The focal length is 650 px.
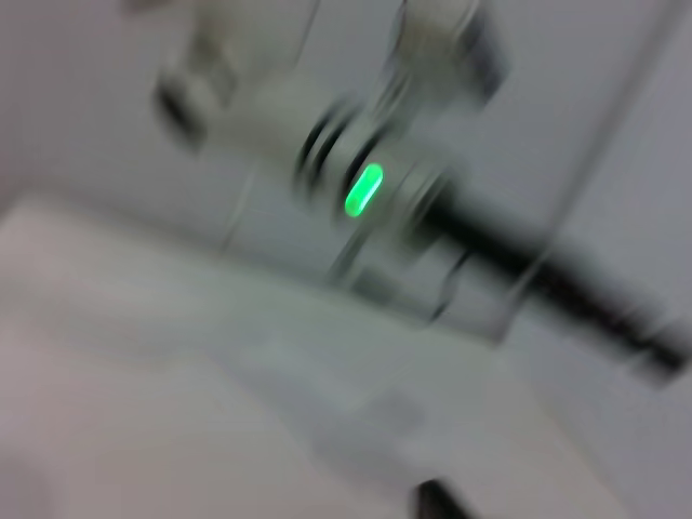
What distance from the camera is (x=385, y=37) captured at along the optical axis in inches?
26.25

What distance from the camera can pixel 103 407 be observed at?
444mm

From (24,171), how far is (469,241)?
1.711ft

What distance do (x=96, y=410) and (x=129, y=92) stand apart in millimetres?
346

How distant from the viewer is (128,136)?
2.200 ft

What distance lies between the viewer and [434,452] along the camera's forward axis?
0.53 meters

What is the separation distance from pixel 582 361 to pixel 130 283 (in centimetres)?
44.4

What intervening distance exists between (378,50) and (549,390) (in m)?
0.39

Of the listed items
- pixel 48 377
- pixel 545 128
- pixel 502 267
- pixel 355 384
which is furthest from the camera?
pixel 545 128

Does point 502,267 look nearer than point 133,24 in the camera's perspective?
Yes

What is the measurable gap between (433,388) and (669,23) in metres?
0.46

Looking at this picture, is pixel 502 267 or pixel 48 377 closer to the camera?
pixel 502 267

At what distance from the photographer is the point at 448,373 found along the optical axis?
663mm

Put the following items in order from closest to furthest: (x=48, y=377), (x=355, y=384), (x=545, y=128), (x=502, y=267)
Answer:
(x=502, y=267) < (x=48, y=377) < (x=355, y=384) < (x=545, y=128)

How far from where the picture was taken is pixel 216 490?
40.6cm

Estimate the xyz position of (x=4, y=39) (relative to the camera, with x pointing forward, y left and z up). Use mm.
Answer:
(614, 324, 207)

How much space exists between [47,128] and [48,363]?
0.29 m

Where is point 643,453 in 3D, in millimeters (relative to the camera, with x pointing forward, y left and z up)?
(569, -250, -165)

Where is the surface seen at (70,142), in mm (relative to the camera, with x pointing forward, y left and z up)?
(663, 284, 120)

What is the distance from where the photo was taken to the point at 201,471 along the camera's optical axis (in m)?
0.42

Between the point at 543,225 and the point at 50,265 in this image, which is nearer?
the point at 50,265

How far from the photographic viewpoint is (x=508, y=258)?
331mm

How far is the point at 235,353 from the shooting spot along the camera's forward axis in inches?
22.10
